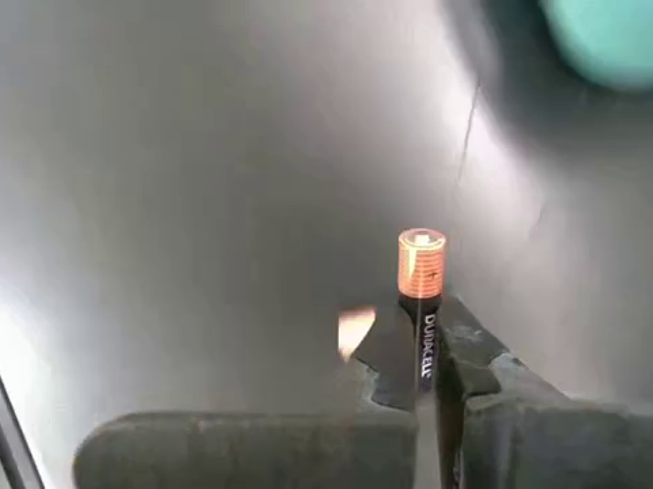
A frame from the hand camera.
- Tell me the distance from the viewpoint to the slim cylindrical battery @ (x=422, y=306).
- approx. 10cm
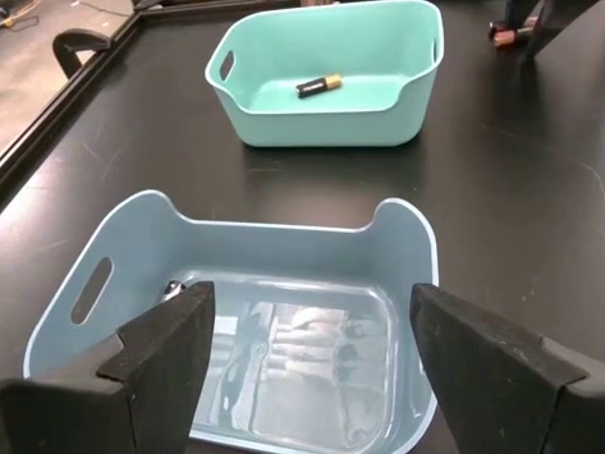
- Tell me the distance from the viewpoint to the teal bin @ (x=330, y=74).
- approx. 50cm
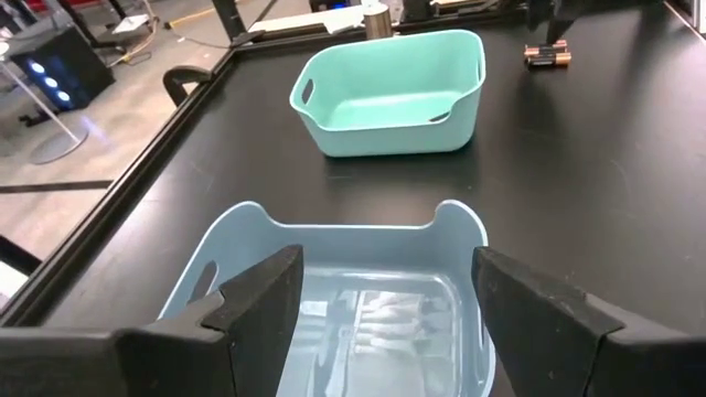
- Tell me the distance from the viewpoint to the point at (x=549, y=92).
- approx. 45cm
